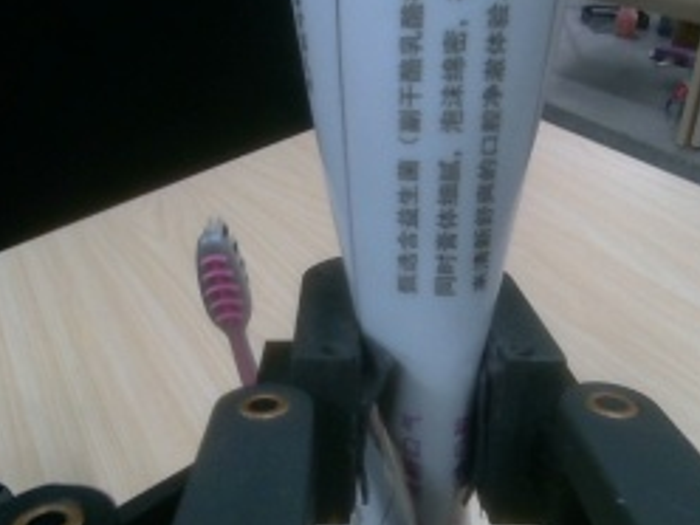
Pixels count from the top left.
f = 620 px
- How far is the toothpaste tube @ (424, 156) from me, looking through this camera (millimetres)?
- Maybe 66 mm.
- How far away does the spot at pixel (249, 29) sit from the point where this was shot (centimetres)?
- The camera is 62.7 cm from the spot at pixel (249, 29).
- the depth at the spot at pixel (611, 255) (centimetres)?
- Around 42.3 cm.
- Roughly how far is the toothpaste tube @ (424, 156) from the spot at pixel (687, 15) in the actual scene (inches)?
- Just about 73.7 in.
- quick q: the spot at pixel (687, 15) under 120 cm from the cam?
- No
